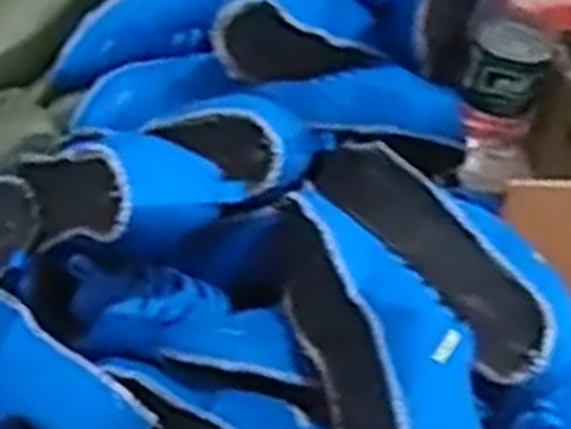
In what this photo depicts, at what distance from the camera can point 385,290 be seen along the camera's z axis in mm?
610

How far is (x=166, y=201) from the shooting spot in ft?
2.004

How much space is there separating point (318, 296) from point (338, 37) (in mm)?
279

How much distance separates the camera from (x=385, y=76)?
86.7 centimetres

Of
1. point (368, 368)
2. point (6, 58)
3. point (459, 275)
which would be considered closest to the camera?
point (368, 368)

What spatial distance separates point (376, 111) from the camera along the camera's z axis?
0.855 meters

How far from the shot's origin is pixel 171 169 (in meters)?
0.627

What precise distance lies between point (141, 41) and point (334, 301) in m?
0.312

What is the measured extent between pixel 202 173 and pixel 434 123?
0.292 meters

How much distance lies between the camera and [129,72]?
813 mm

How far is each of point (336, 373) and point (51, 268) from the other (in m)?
0.207

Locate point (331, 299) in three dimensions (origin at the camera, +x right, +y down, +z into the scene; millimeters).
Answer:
(27, 51, 633)

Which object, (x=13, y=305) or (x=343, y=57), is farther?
(x=343, y=57)

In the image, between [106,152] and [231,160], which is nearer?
[106,152]

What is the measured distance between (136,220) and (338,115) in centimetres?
27.9

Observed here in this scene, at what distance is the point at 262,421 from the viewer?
2.044 ft

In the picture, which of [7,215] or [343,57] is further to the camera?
[343,57]

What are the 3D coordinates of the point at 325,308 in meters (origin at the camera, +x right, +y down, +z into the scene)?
(0.024, 0.056, 0.637)

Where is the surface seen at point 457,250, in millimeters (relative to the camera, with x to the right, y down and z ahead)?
(105, 23, 665)

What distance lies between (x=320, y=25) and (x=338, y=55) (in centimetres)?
4.0

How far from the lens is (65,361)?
606 mm

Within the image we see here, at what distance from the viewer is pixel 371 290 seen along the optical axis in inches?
23.90

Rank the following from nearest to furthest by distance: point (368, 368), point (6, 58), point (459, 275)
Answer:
point (368, 368)
point (459, 275)
point (6, 58)
